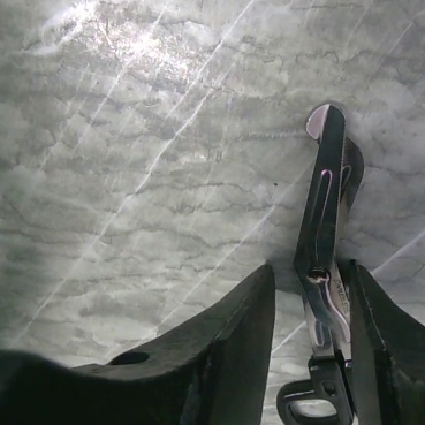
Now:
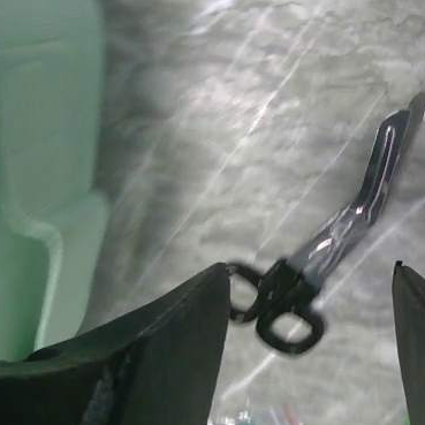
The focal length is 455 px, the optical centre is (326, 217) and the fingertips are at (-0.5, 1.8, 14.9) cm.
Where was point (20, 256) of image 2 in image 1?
out of view
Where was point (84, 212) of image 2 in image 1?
out of view
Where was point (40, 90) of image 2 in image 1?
out of view
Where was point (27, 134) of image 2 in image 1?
out of view
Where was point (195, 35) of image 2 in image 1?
[39, 55]
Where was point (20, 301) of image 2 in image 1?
out of view
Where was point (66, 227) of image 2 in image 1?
out of view
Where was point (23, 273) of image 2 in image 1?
out of view
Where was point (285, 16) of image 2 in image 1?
[179, 38]
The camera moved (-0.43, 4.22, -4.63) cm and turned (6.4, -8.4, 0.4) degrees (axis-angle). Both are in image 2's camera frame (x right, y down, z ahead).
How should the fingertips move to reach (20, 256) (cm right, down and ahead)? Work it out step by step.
In image 1: out of view, so can't triangulate
Estimated depth ≈ 14.7 cm
Right of the camera ≈ -10.1 cm
Down from the camera ≈ 1.3 cm
From the fingertips = (right, down, depth) − fingertips = (-10.1, 1.3, 14.7) − (-0.5, 1.8, 14.9) = (-9.6, -0.5, -0.2) cm
Is that point where the fingertips would close? no
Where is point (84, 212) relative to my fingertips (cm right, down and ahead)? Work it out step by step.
In image 1: out of view, so can't triangulate
Estimated depth ≈ 16.5 cm
Right of the camera = (x − centre x) × depth ÷ focal length = (84 − 326) × 16.5 ÷ 455 = -8.8 cm
Down from the camera = (y − centre y) × depth ÷ focal length = (212 − 217) × 16.5 ÷ 455 = -0.2 cm
From the fingertips = (right, down, depth) − fingertips = (-8.8, -0.2, 16.5) − (-0.5, 1.8, 14.9) = (-8.3, -2.0, 1.6) cm
Is that point where the fingertips would close? no
